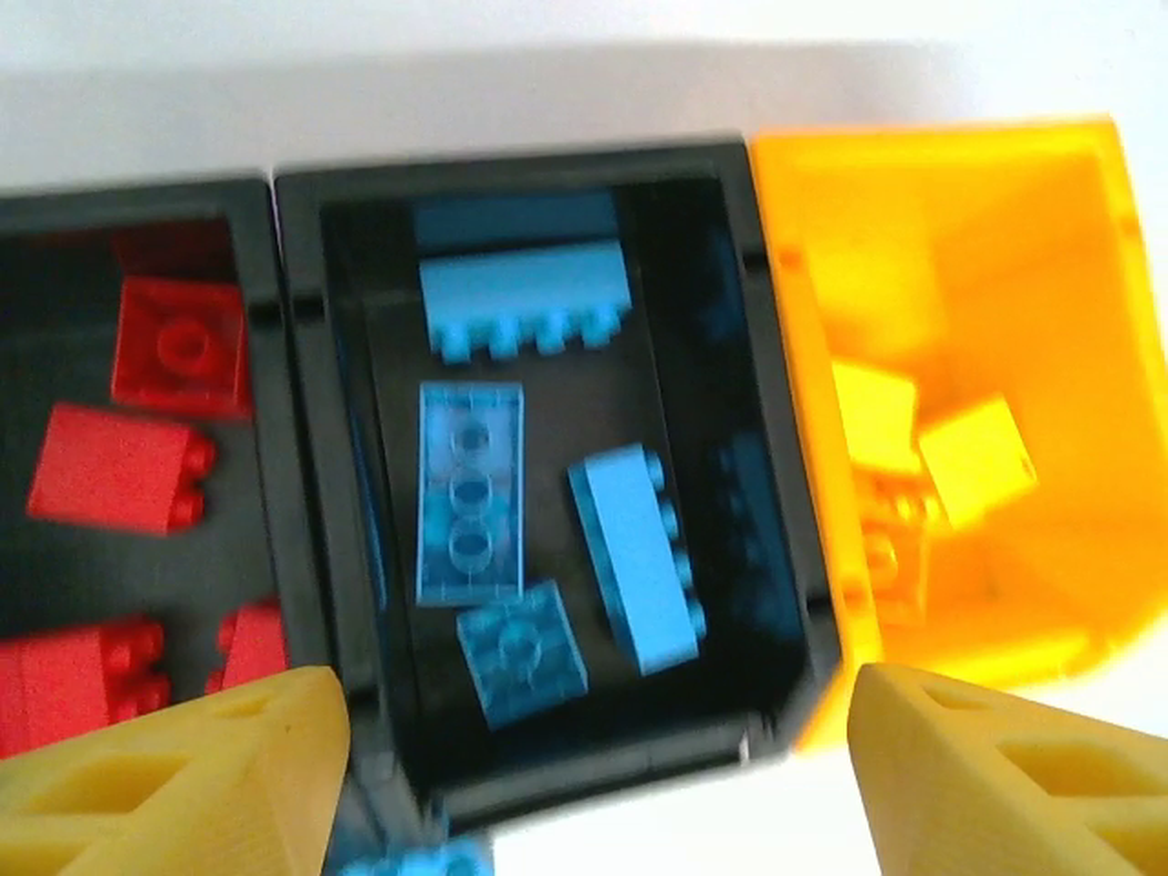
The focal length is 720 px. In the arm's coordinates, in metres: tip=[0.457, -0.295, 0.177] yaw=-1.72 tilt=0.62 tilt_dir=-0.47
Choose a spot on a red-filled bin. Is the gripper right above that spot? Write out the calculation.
Red-filled bin: at (128, 198)
Going straight down, the gripper lands at: (504, 611)
Error right in the picture ≈ -0.091 m
Error up in the picture ≈ 0.099 m
Picture right, in the arm's axes = (cos(yaw), sin(yaw)) = (cos(-1.72), sin(-1.72)) = (-0.149, -0.989)
Picture up, in the arm's axes = (-sin(yaw), cos(yaw)) = (0.989, -0.149)
Move = error right · picture right + error up · picture up = -0.091 · (-0.149, -0.989) + 0.099 · (0.989, -0.149) = (0.111, 0.075) m
Goal = tip + move = (0.457, -0.295) + (0.111, 0.075) = (0.568, -0.220) m
Length of the move = √(0.111² + 0.075²) = 0.134 m
Lined up (within 0.02 m)? 0.134 ≥ 0.02, so no
